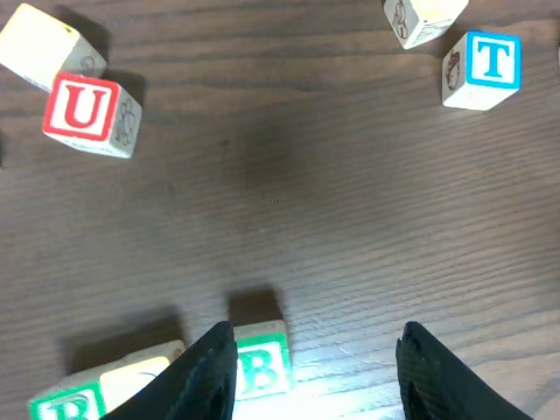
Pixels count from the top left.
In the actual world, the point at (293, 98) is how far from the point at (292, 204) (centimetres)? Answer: ~6.1 centimetres
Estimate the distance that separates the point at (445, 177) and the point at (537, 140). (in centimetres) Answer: ~6.5 centimetres
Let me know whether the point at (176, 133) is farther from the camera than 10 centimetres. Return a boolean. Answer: true
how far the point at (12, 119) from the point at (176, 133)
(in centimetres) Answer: ~8.6 centimetres
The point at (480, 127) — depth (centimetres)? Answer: ~21.6 centimetres
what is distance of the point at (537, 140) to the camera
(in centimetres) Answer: ~21.6 centimetres
